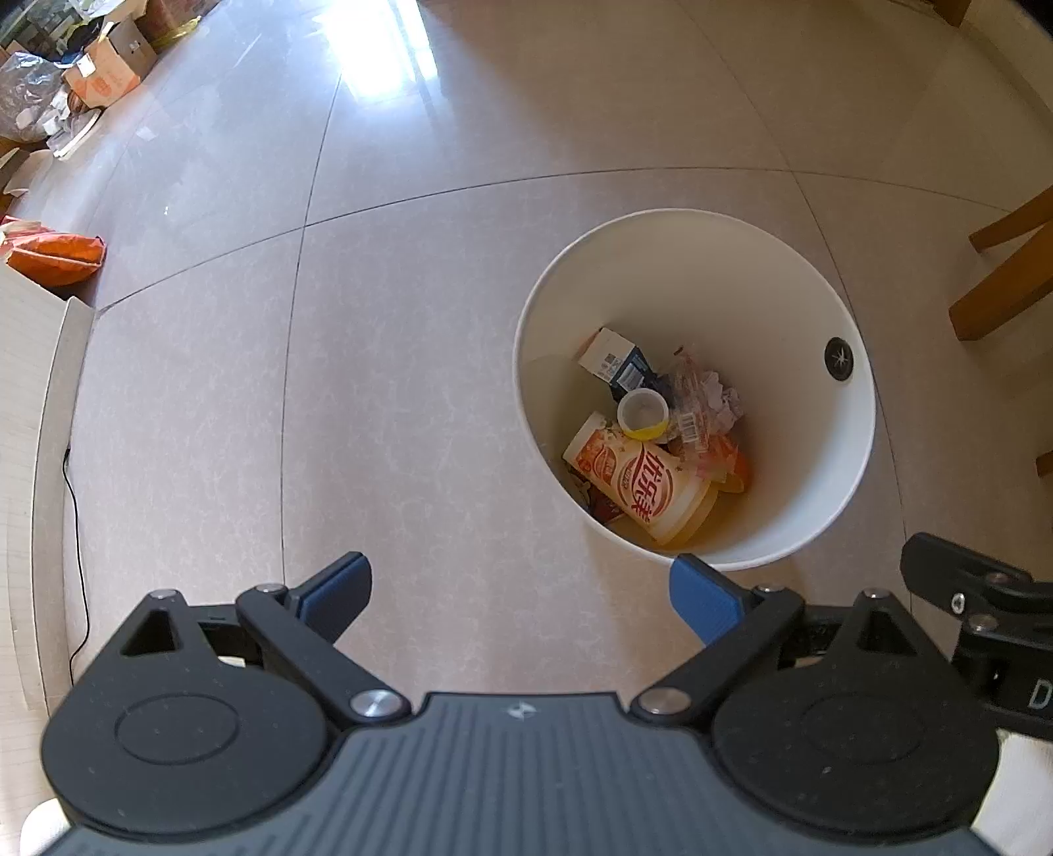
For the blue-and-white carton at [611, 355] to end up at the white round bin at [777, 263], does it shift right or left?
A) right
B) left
A) right

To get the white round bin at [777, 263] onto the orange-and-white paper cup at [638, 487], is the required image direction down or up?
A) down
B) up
A) down

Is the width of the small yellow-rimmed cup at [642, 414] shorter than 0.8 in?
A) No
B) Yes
A) No

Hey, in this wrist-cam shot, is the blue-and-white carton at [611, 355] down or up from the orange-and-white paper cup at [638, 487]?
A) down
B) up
B) up

